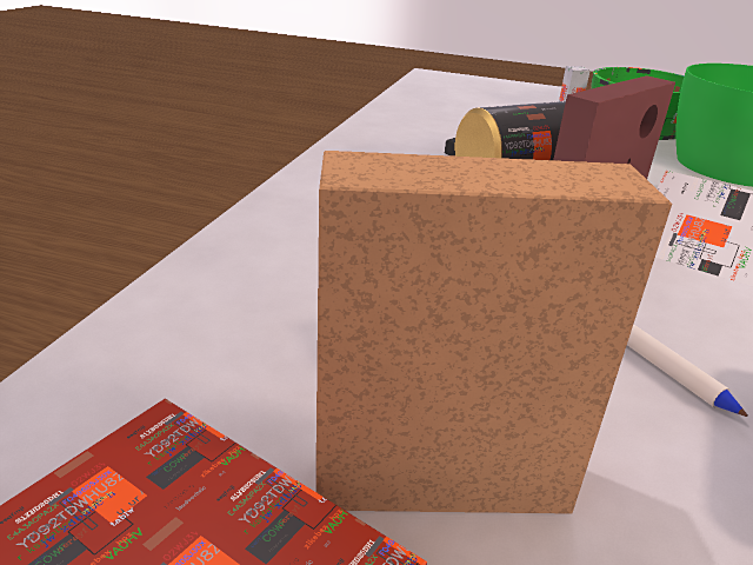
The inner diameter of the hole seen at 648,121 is 0.029 m.
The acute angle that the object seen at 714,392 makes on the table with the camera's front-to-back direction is 30 degrees.
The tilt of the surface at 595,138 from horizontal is 89 degrees.
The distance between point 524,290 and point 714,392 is 0.188 m.
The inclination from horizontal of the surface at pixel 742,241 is 24 degrees.
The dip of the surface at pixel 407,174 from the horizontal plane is 0 degrees.
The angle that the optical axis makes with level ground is 31 degrees.
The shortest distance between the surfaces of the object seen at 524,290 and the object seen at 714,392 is 0.103 m.
